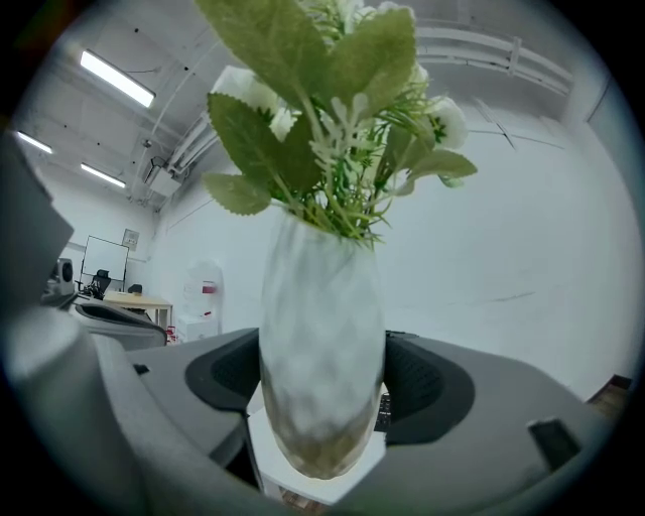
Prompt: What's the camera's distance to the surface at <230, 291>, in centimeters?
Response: ~132.5cm.

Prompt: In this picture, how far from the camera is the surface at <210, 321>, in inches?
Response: ~48.0in.

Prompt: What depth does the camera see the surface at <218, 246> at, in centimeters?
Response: ~157.8cm.

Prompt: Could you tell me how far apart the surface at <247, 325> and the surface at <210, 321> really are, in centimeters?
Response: ~47.3cm.

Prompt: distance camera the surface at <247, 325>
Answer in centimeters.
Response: ~114.7cm.

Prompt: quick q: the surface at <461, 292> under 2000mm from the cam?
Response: Yes.

